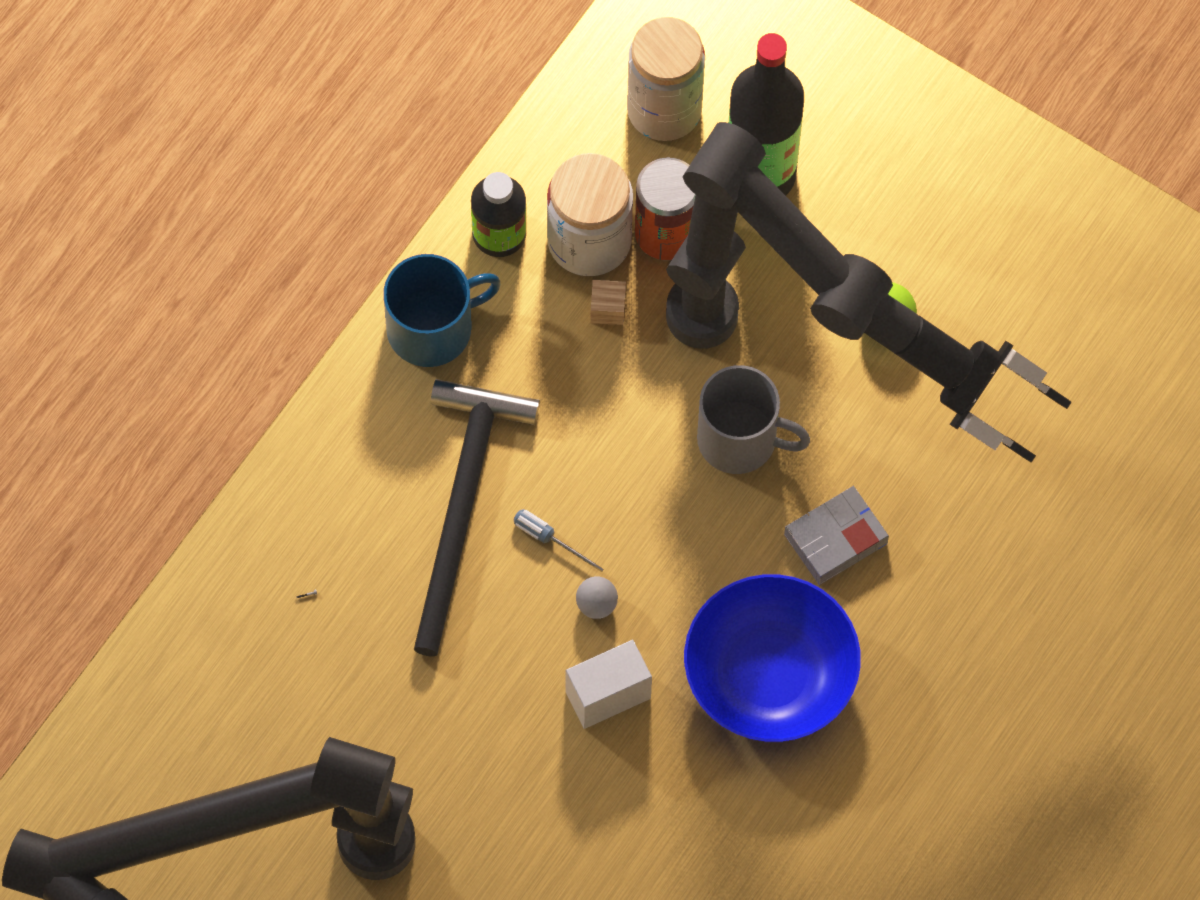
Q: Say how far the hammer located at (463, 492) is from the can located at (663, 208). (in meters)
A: 0.36 meters
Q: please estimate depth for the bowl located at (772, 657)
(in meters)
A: 4.95 meters
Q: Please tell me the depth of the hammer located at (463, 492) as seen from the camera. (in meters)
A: 4.99 meters
